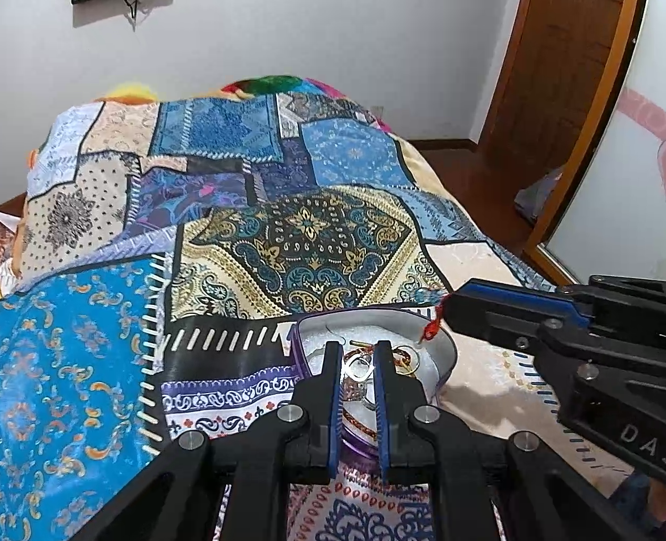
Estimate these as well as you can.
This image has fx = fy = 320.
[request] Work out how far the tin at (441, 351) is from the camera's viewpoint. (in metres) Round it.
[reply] roughly 0.19 metres
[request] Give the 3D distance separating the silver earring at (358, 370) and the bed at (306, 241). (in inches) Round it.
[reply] roughly 5 inches
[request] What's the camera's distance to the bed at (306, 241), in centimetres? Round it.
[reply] roughly 26 centimetres
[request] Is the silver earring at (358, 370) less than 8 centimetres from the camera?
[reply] no
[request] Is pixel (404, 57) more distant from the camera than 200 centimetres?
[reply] no
